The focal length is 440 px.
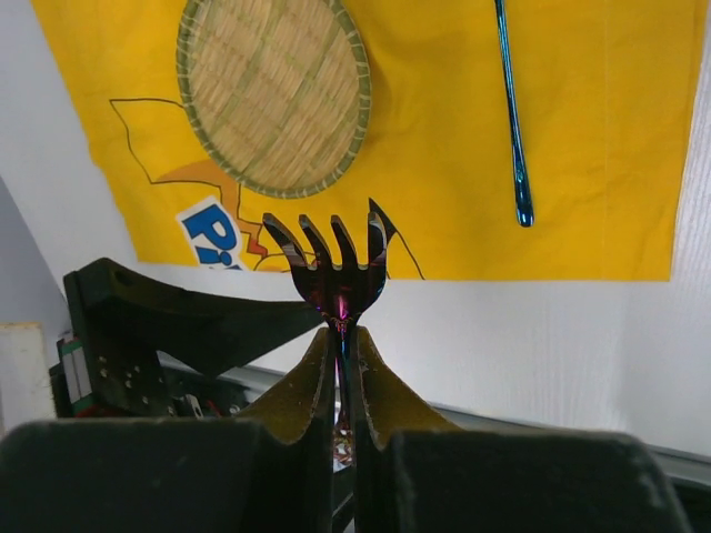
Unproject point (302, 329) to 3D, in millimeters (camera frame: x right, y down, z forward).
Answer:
(-29, 32, 240)

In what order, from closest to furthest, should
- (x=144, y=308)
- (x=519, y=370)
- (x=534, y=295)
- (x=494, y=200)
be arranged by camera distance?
(x=144, y=308)
(x=494, y=200)
(x=534, y=295)
(x=519, y=370)

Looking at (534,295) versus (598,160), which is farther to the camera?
(534,295)

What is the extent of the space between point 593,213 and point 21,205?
709mm

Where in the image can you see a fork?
(333, 267)

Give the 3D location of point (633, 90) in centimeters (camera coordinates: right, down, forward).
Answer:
(16.6, -10.8, 25.7)

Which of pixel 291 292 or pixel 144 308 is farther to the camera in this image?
pixel 291 292

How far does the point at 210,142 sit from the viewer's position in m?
0.390

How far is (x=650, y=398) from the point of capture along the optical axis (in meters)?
0.350

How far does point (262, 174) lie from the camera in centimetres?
38.5

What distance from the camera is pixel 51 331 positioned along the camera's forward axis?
0.744 meters

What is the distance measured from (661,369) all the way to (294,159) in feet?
1.108

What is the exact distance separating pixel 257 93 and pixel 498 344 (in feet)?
0.981

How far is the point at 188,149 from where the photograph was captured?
423mm

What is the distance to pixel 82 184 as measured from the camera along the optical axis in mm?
524

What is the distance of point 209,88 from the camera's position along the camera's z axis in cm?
37.0

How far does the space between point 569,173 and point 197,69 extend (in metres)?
0.305

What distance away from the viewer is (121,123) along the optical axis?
445 mm
